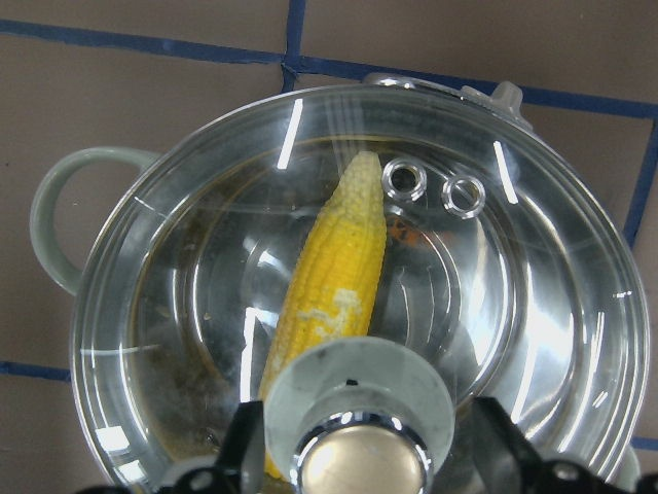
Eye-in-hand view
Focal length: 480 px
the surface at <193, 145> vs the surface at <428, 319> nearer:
the surface at <193, 145>
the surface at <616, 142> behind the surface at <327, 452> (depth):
16.6 cm
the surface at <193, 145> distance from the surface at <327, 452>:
12.4 cm
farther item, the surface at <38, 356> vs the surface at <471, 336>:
the surface at <38, 356>
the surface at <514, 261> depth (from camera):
24.3 cm
